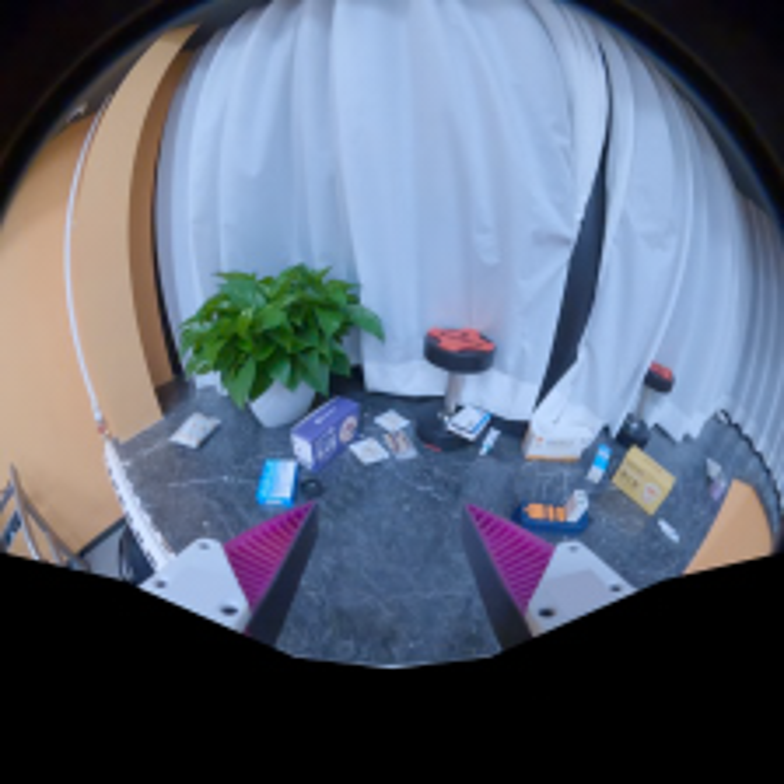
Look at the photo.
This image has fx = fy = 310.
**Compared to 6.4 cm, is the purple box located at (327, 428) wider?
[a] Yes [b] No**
[a]

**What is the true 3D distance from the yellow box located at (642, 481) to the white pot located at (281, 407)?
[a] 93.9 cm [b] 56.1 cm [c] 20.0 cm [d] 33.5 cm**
[a]

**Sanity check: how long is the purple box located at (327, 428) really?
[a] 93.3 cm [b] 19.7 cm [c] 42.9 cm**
[b]

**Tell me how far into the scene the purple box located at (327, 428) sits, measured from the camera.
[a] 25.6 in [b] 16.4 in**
[a]

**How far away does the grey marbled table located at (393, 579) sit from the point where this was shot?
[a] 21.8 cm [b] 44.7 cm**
[b]

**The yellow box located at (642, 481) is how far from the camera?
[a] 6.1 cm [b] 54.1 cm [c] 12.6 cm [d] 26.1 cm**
[b]

